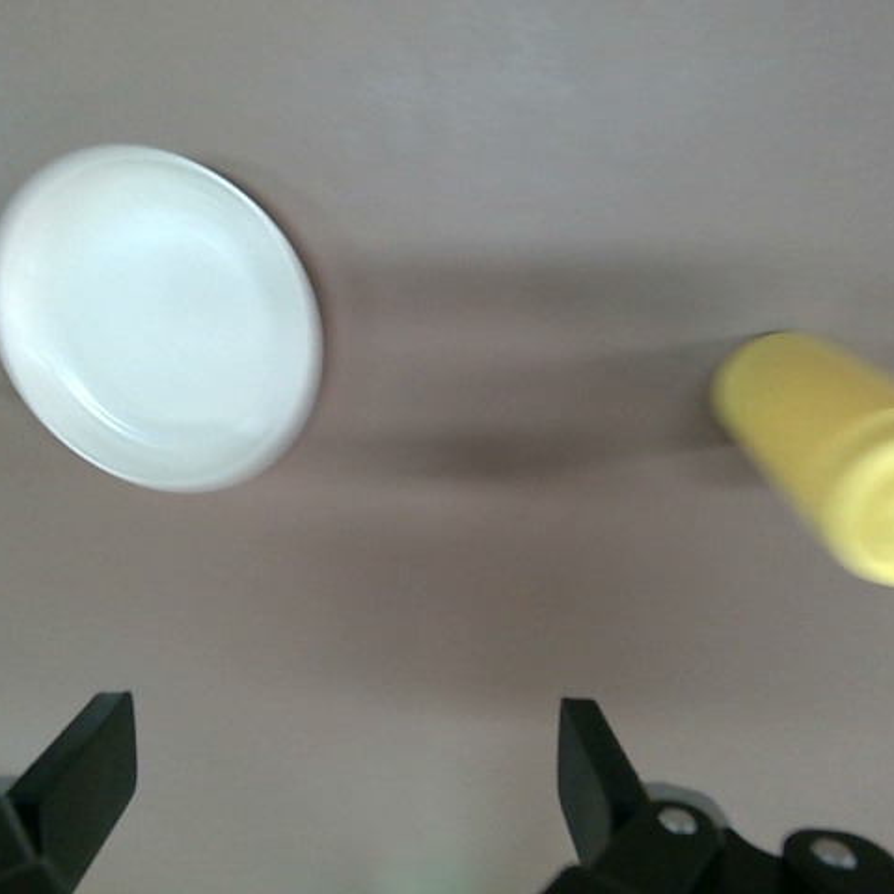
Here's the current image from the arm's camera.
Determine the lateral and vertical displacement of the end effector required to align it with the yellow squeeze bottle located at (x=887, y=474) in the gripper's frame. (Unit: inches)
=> 7.1 inches right; 1.6 inches up.
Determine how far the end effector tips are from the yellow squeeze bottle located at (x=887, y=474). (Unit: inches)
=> Roughly 8.1 inches.
